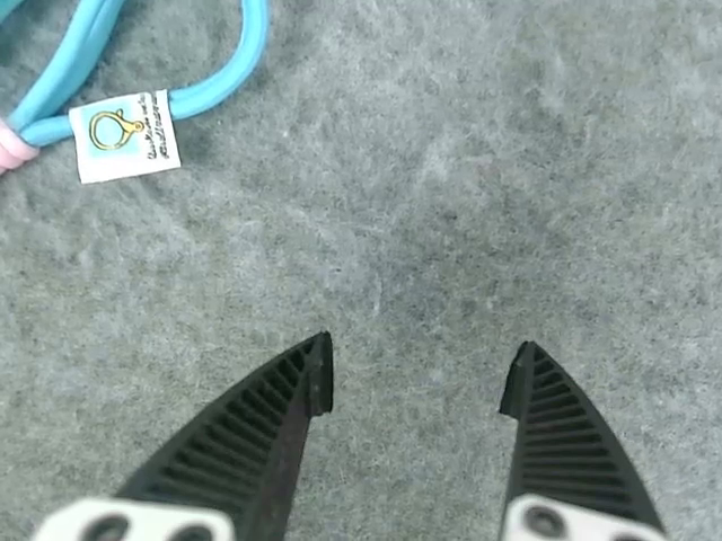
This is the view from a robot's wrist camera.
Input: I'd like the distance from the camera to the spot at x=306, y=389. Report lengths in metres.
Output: 0.114
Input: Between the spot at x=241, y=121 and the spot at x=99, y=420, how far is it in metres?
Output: 0.113
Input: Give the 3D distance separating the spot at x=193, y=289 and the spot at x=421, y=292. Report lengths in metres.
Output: 0.081
